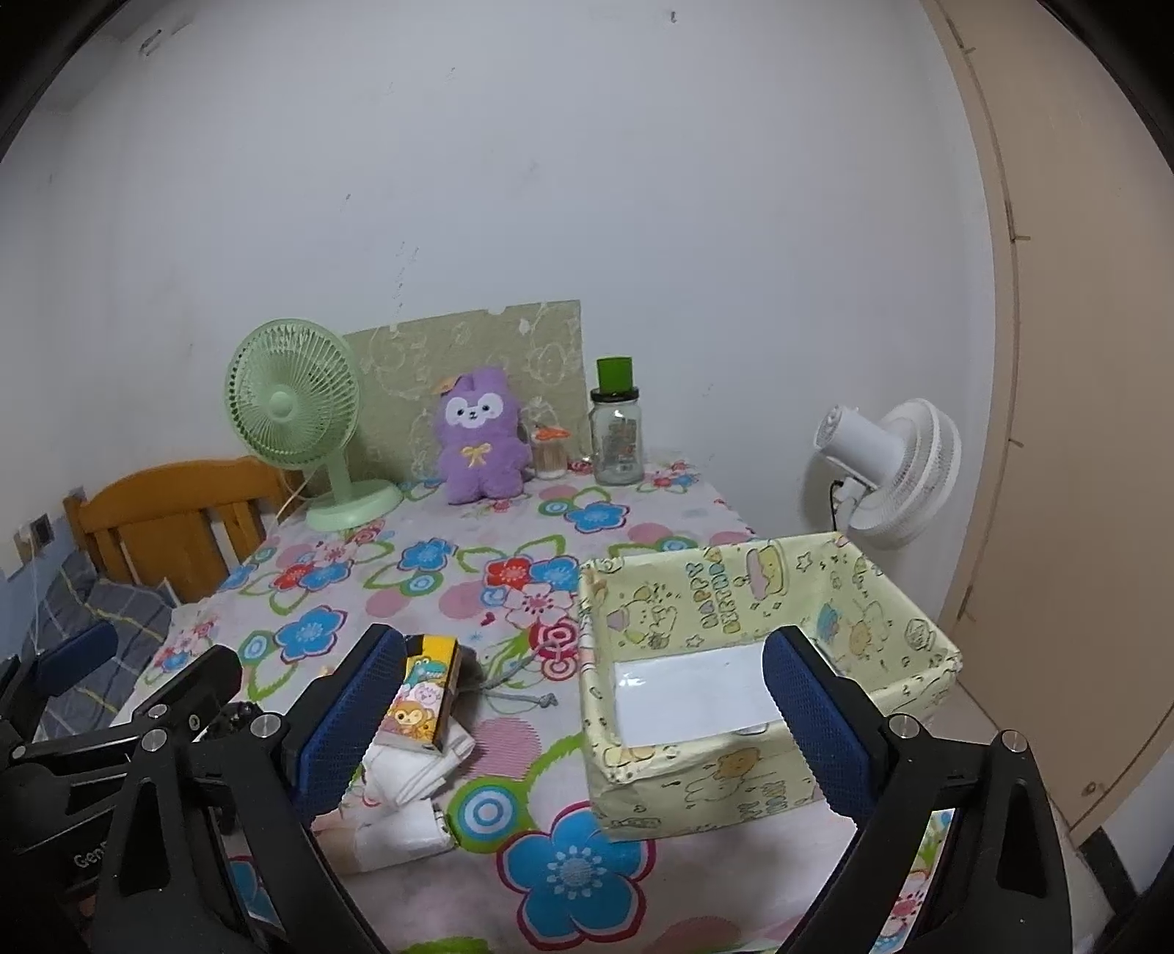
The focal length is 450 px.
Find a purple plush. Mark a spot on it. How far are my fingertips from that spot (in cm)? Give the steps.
Where the fingertips would meet: pixel (587, 627), depth ~ 12.9 cm
Purple plush: pixel (483, 455), depth ~ 66.2 cm
Forward = object depth - fingertip depth = 66.2 - 12.9 = 53.3 cm
Right of the fingertips ~ -15.1 cm
Down from the fingertips ~ -10.8 cm
Distance = sqrt(forward**2 + right**2 + down**2) = sqrt(53.3**2 + (-15.1)**2 + (-10.8)**2) = 56.4 cm
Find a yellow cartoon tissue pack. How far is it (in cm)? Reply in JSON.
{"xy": [413, 723], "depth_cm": 22.4}
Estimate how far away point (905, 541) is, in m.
0.645
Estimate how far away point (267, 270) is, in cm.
61.1
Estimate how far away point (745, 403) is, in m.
0.809
